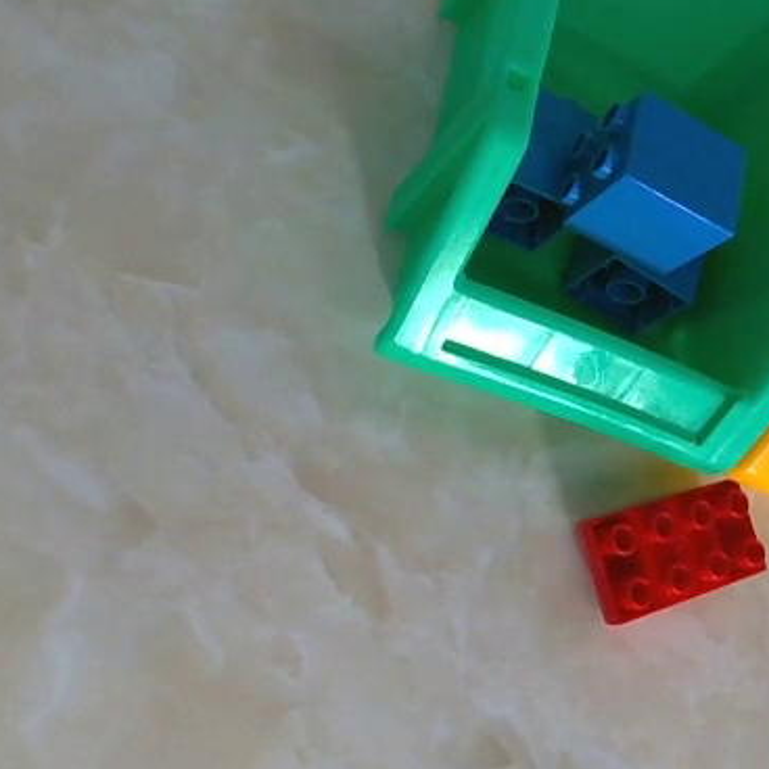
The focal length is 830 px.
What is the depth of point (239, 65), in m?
0.263
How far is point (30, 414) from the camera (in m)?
0.212
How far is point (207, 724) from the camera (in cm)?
20.9
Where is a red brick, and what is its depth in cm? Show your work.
Pixel: (671, 550)
Edge pixels: (657, 501), (689, 598)
Size in pixels = √((689 − 657)² + (598 − 501)²) = 102 px
True size ≈ 3.0 cm
Distance = focal length × true size / size in pixels = 830 × 3.0 / 102 = 24.4 cm
